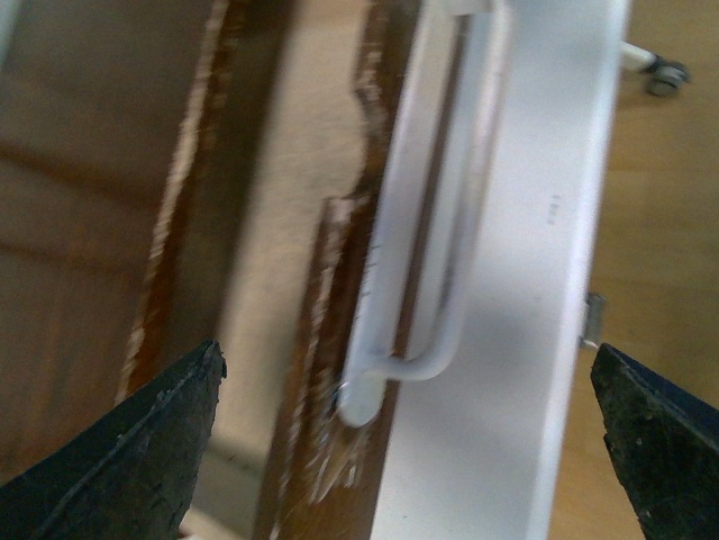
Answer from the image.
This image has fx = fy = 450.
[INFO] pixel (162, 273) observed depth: 0.179 metres
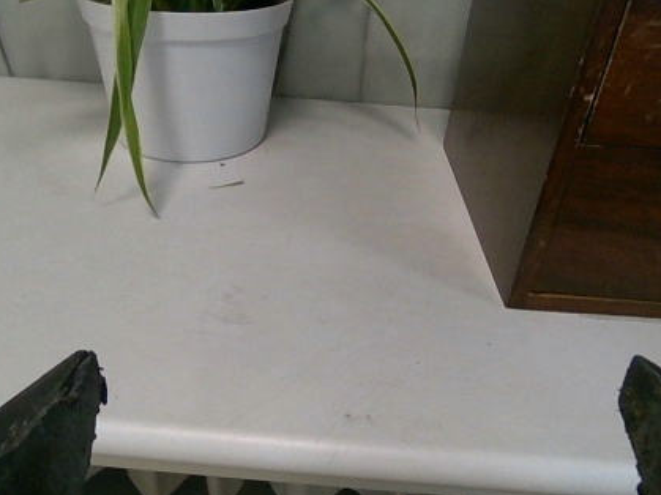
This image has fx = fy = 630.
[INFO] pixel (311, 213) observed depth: 0.498 metres
